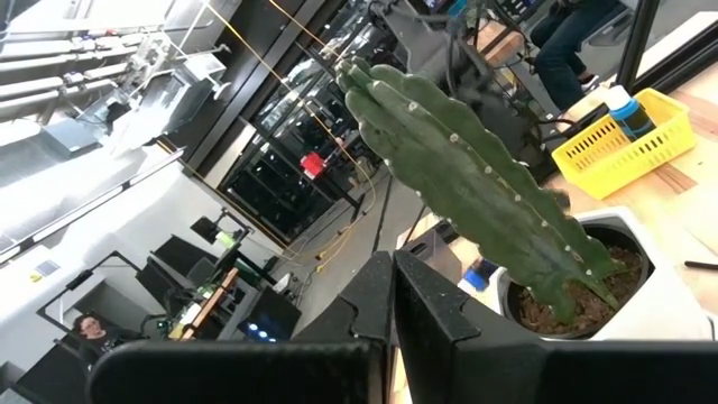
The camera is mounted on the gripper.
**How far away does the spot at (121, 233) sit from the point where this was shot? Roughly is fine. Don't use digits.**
three hundred ninety-six centimetres

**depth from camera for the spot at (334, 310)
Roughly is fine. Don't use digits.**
seven centimetres

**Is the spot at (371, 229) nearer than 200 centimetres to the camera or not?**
no

